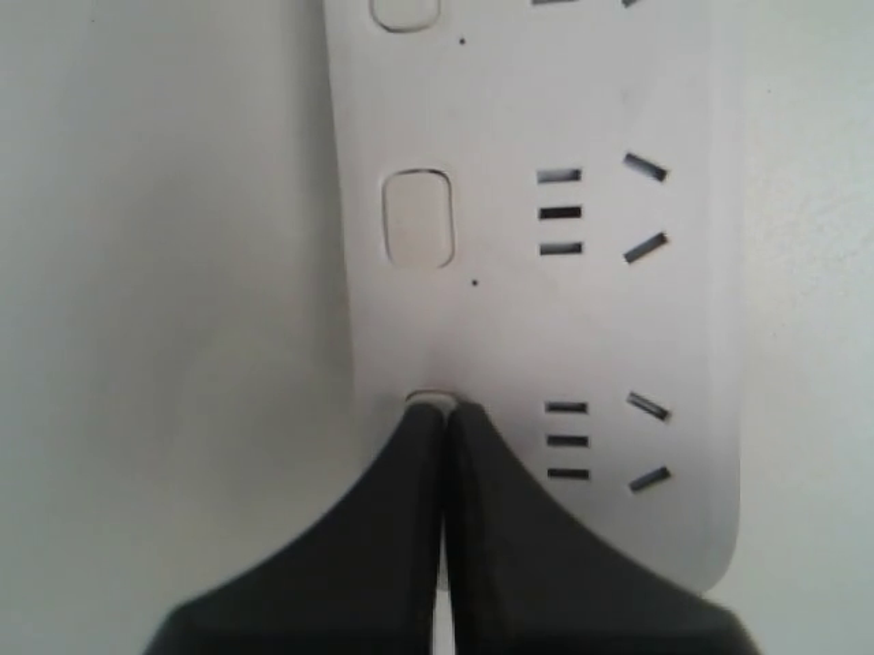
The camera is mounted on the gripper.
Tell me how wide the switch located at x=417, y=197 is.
1.2 centimetres

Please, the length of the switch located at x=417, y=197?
1.7 centimetres

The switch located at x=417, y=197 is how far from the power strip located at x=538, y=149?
2.3 centimetres

